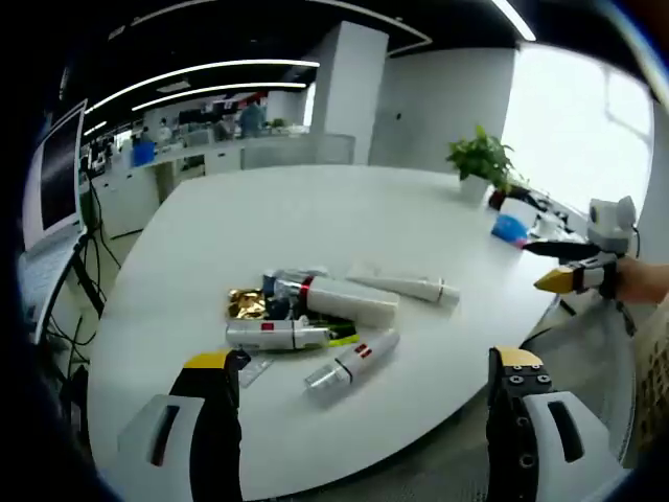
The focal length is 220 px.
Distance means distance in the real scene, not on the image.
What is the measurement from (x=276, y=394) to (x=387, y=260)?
12.12 inches

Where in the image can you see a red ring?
(306, 290)

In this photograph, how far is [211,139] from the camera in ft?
7.84

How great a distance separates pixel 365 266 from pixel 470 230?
1.363 ft

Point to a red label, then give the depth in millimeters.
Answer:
[271,327], 227 millimeters

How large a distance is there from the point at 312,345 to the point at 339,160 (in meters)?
1.94

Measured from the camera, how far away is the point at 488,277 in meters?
0.42

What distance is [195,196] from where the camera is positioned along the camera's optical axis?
0.62 metres

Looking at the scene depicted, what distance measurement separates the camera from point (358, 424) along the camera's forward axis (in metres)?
0.18

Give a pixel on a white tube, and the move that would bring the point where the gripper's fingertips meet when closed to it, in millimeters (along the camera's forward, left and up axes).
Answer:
(402,282), offset (223, -76, 10)

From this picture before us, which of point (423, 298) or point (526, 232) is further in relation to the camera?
point (526, 232)

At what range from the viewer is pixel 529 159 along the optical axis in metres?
1.61

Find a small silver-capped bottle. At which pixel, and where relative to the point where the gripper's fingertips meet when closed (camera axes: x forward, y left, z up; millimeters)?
(353, 362), offset (86, 0, -57)

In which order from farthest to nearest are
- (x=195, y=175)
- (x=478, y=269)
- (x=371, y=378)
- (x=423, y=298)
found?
1. (x=195, y=175)
2. (x=478, y=269)
3. (x=423, y=298)
4. (x=371, y=378)

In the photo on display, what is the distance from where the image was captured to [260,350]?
0.23 m

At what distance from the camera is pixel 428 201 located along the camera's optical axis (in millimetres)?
798

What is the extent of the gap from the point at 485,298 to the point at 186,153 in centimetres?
285.4

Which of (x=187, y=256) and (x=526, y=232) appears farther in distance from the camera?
(x=526, y=232)

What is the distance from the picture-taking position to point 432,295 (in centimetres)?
32.7

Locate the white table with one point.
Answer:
(314, 209)

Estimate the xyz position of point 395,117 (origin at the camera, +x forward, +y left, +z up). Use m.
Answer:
(2.856, -0.591, 2.125)

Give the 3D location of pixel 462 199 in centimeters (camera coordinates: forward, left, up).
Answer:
(92.7, -49.3, 27.1)
